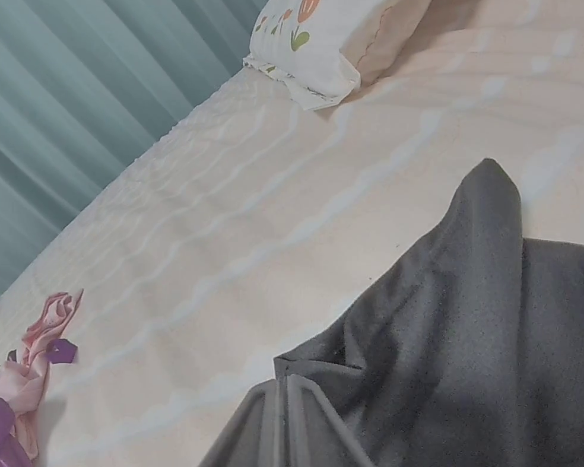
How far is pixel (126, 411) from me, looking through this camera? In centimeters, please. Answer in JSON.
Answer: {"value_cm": 17.9}
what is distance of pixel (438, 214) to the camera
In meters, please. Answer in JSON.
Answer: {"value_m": 0.144}
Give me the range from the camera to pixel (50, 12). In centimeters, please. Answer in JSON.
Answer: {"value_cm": 79.4}
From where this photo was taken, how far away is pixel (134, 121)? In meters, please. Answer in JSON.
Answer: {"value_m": 1.137}
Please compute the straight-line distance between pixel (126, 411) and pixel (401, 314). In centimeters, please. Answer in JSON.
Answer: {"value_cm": 19.2}
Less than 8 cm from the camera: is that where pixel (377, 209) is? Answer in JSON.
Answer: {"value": false}
